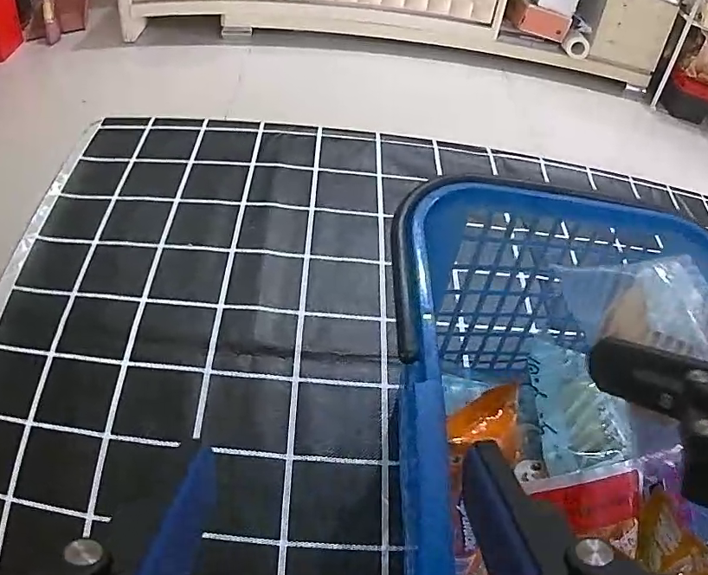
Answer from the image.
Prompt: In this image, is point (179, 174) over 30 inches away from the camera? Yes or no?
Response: No.

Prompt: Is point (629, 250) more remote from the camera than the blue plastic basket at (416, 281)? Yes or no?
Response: Yes.

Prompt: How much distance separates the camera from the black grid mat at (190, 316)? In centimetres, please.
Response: 31.7 centimetres.

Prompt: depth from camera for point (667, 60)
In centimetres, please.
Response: 146.3 centimetres.

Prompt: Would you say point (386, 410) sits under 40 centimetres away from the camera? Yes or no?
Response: Yes.

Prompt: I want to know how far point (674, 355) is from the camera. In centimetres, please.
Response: 13.5 centimetres.

